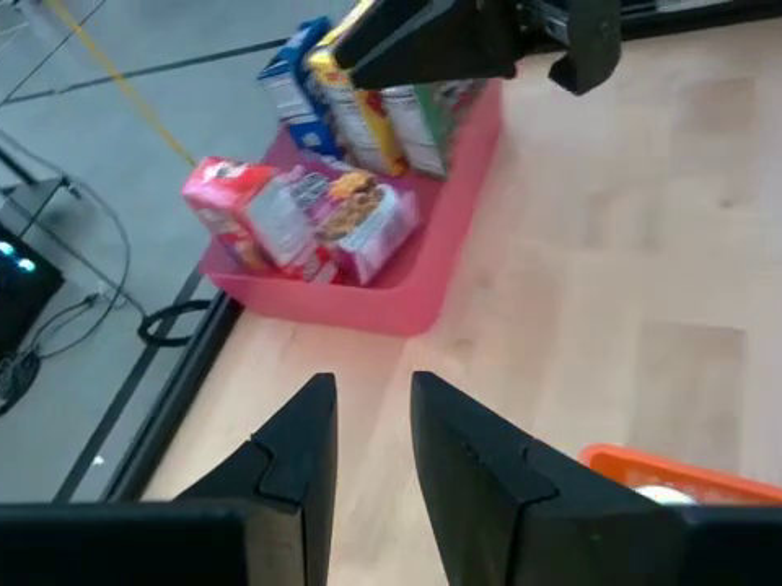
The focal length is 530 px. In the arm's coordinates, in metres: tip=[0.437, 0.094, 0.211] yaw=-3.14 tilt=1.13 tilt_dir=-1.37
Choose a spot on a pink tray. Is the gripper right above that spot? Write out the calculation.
Pink tray: pixel (349, 297)
Where the gripper would land: below the image
Gap right in the image ≈ -0.054 m
Gap up in the image ≈ 0.168 m
Image right, in the arm's axes = (cos(yaw), sin(yaw)) = (cos(-3.14), sin(-3.14)) = (-1.000, -0.002)
Image up, in the arm's axes = (-sin(yaw), cos(yaw)) = (0.002, -1.000)
Move = gap right × image right + gap up × image up = -0.054 × (-1.000, -0.002) + 0.168 × (0.002, -1.000) = (0.054, -0.168) m
New position = tip + move = (0.437, 0.094) + (0.054, -0.168) = (0.491, -0.074) m
Length of the move = √(0.054² + (-0.168)²) = 0.176 m
Lined up (within 0.02 m)? 0.176 ≥ 0.02, so no
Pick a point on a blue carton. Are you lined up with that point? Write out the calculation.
Blue carton: pixel (290, 74)
Where the gripper would land: below the image
Gap right in the image ≈ -0.069 m
Gap up in the image ≈ 0.357 m
Image right, in the arm's axes = (cos(yaw), sin(yaw)) = (cos(-3.14), sin(-3.14)) = (-1.000, -0.002)
Image up, in the arm's axes = (-sin(yaw), cos(yaw)) = (0.002, -1.000)
Move = gap right × image right + gap up × image up = -0.069 × (-1.000, -0.002) + 0.357 × (0.002, -1.000) = (0.070, -0.357) m
New position = tip + move = (0.437, 0.094) + (0.070, -0.357) = (0.507, -0.263) m
Length of the move = √(0.070² + (-0.357)²) = 0.364 m
Lined up (within 0.02 m)? 0.364 ≥ 0.02, so no
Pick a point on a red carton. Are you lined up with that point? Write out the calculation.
Red carton: pixel (235, 205)
Where the gripper would land: below the image
Gap right in the image ≈ -0.106 m
Gap up in the image ≈ 0.213 m
Image right, in the arm's axes = (cos(yaw), sin(yaw)) = (cos(-3.14), sin(-3.14)) = (-1.000, -0.002)
Image up, in the arm's axes = (-sin(yaw), cos(yaw)) = (0.002, -1.000)
Move = gap right × image right + gap up × image up = -0.106 × (-1.000, -0.002) + 0.213 × (0.002, -1.000) = (0.106, -0.213) m
New position = tip + move = (0.437, 0.094) + (0.106, -0.213) = (0.543, -0.119) m
Length of the move = √(0.106² + (-0.213)²) = 0.238 m
Lined up (within 0.02 m)? 0.238 ≥ 0.02, so no
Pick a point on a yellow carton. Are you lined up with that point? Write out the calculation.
Yellow carton: pixel (355, 106)
Where the gripper would land: below the image
Gap right in the image ≈ -0.027 m
Gap up in the image ≈ 0.332 m
Image right, in the arm's axes = (cos(yaw), sin(yaw)) = (cos(-3.14), sin(-3.14)) = (-1.000, -0.002)
Image up, in the arm's axes = (-sin(yaw), cos(yaw)) = (0.002, -1.000)
Move = gap right × image right + gap up × image up = -0.027 × (-1.000, -0.002) + 0.332 × (0.002, -1.000) = (0.028, -0.332) m
New position = tip + move = (0.437, 0.094) + (0.028, -0.332) = (0.465, -0.238) m
Length of the move = √(0.028² + (-0.332)²) = 0.333 m
Lined up (within 0.02 m)? 0.333 ≥ 0.02, so no
